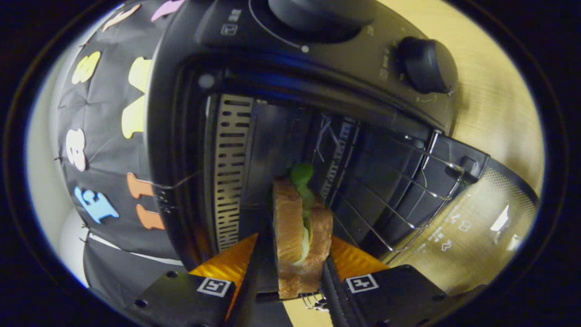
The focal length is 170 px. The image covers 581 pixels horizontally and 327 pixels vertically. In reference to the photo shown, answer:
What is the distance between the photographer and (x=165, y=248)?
0.614 meters

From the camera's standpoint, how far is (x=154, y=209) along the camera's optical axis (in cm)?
56.3

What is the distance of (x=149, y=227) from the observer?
57.8 centimetres

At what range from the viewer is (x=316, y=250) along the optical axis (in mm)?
92

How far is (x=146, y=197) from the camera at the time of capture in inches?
21.25

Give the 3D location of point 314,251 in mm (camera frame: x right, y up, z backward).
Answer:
(14, -60, -92)

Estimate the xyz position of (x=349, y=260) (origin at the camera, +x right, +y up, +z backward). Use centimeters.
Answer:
(3.8, -7.0, -9.0)

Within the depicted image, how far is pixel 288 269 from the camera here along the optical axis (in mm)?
89

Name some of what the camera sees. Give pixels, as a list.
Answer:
- open toaster oven (239, 75)
- sandwich (298, 238)

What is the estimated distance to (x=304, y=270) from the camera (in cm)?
9.0

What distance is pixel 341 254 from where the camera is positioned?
9.8 centimetres

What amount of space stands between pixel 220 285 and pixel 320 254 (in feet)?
0.203

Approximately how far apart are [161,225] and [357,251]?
85.0 cm
